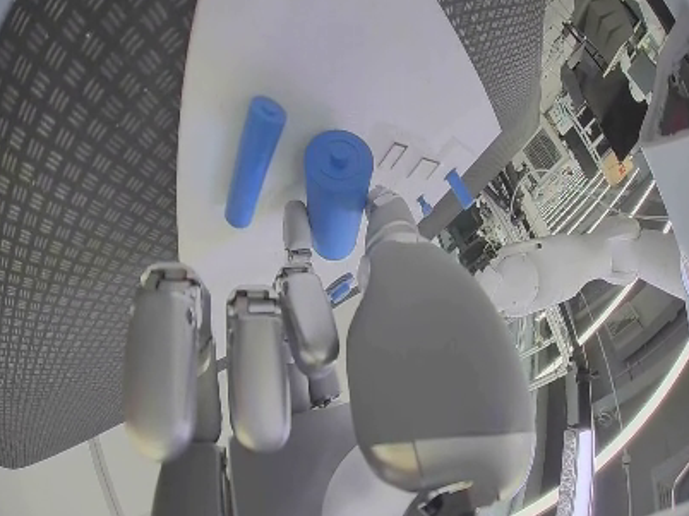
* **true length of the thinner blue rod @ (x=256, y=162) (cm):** 4.8
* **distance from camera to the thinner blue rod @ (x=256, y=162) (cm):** 8.0
